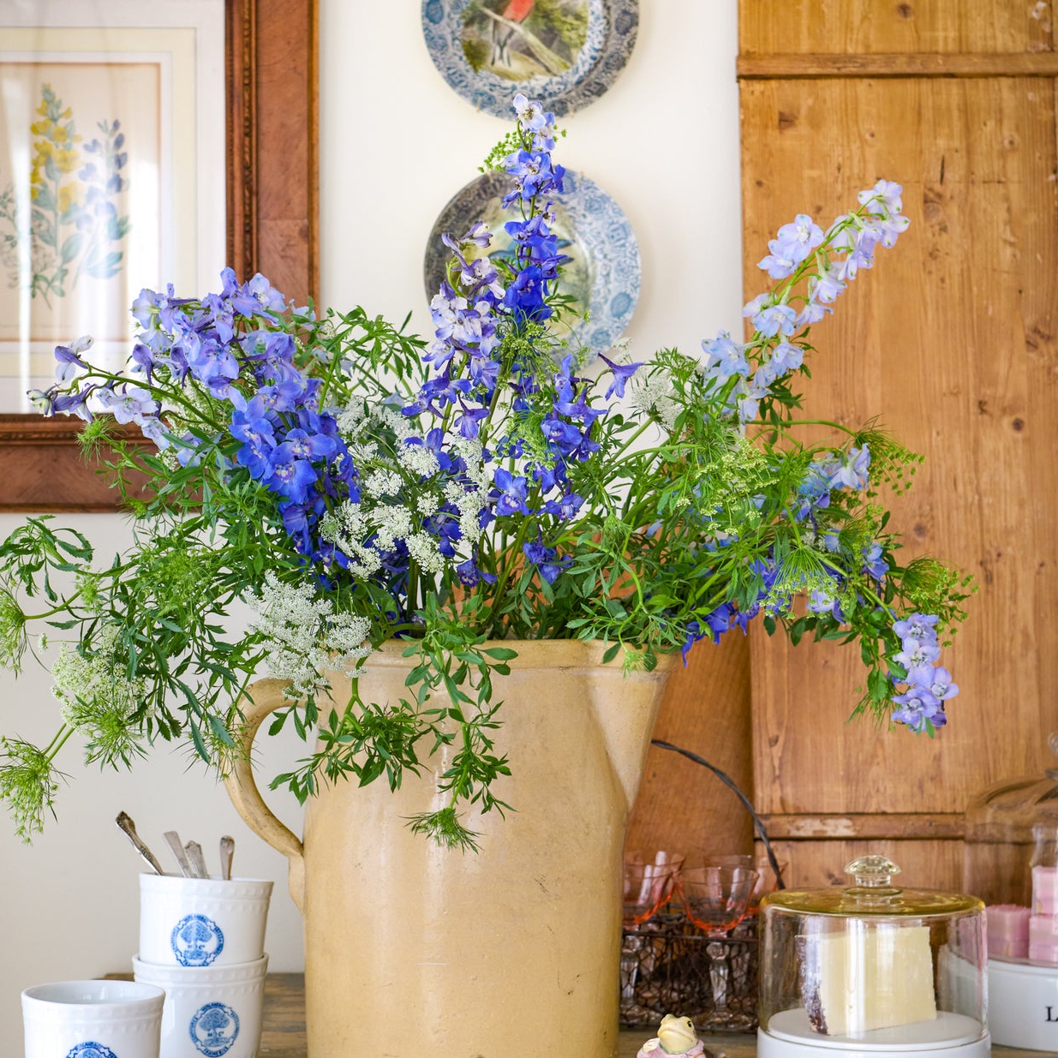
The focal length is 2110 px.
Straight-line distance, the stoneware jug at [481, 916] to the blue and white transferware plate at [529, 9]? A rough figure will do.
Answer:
Just about 0.9 m.
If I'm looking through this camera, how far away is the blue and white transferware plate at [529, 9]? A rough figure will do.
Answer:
Close to 1.9 m.
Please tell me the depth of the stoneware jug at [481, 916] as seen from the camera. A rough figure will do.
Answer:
Close to 1.4 m.
